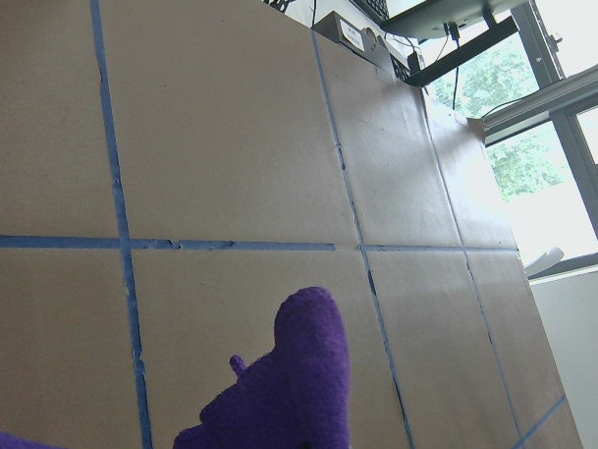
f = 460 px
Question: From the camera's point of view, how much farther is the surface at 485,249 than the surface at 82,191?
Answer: Around 0.725 m.

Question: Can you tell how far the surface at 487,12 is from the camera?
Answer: Around 1.107 m.

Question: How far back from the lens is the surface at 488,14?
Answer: Around 1.116 m.

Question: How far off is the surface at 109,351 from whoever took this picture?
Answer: Around 0.380 m.

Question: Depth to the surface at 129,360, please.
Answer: Around 0.391 m.

